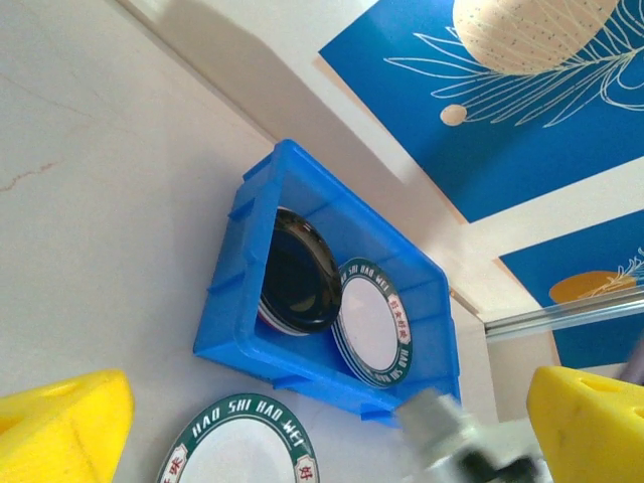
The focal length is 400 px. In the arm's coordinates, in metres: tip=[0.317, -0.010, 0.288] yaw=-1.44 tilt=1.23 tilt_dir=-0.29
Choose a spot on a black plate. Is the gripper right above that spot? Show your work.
Black plate: pixel (303, 287)
Going straight down, the gripper lands at: (2, 461)
Offset right in the picture ~ 0.217 m
Offset up in the picture ~ 0.188 m
Picture right, in the arm's axes = (cos(yaw), sin(yaw)) = (cos(-1.44), sin(-1.44)) = (0.130, -0.991)
Picture up, in the arm's axes = (-sin(yaw), cos(yaw)) = (0.991, 0.130)
Move = offset right * picture right + offset up * picture up = 0.217 * (0.130, -0.991) + 0.188 * (0.991, 0.130) = (0.215, -0.191) m
New position = tip + move = (0.317, -0.010) + (0.215, -0.191) = (0.532, -0.201) m
Distance to move = sqrt(0.215**2 + (-0.191)**2) = 0.288 m
Lined up (within 0.02 m)? 0.288 >= 0.02, so no
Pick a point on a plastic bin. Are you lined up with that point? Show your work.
Plastic bin: pixel (307, 364)
Going straight down, the gripper lands at: (2, 461)
Offset right in the picture ~ 0.168 m
Offset up in the picture ~ 0.077 m
Picture right, in the arm's axes = (cos(yaw), sin(yaw)) = (cos(-1.44), sin(-1.44)) = (0.130, -0.991)
Picture up, in the arm's axes = (-sin(yaw), cos(yaw)) = (0.991, 0.130)
Move = offset right * picture right + offset up * picture up = 0.168 * (0.130, -0.991) + 0.077 * (0.991, 0.130) = (0.098, -0.156) m
New position = tip + move = (0.317, -0.010) + (0.098, -0.156) = (0.415, -0.166) m
Distance to move = sqrt(0.098**2 + (-0.156)**2) = 0.184 m
Lined up (within 0.02 m)? 0.184 >= 0.02, so no
